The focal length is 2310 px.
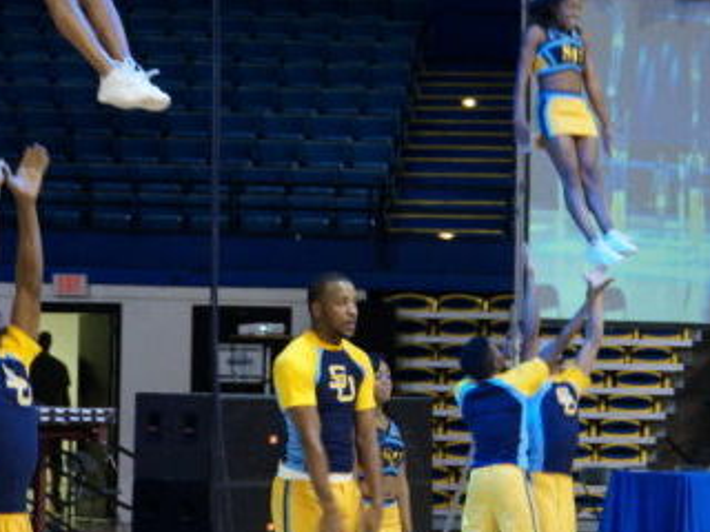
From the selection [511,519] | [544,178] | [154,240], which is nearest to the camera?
[511,519]

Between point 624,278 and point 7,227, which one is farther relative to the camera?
point 7,227

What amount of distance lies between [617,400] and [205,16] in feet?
18.6

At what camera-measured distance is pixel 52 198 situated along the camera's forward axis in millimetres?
21110

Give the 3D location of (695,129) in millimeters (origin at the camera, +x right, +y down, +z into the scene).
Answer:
(2536, -1016, 17178)

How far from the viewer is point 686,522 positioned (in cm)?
1839

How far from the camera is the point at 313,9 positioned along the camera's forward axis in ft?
78.8

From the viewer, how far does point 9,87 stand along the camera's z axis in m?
22.1

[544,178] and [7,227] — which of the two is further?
[7,227]

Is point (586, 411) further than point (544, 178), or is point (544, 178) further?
point (586, 411)

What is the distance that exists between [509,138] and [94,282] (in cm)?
447

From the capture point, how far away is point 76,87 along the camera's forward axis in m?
22.3

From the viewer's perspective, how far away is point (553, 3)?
11542mm

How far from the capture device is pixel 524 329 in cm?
1279

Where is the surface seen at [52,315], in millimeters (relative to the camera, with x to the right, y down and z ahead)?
(-3098, 510, 23702)

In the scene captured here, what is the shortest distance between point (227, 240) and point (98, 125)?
2061 millimetres

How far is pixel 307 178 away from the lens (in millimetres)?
21460

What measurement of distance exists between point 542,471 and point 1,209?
32.9 feet

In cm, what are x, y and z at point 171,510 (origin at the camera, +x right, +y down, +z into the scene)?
(-126, 168, 1595)

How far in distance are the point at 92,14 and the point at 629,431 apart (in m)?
15.1

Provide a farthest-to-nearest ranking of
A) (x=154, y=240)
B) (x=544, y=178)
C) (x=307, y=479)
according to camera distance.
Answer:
(x=154, y=240)
(x=544, y=178)
(x=307, y=479)

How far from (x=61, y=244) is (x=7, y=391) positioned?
45.1ft

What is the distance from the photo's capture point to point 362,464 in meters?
8.70
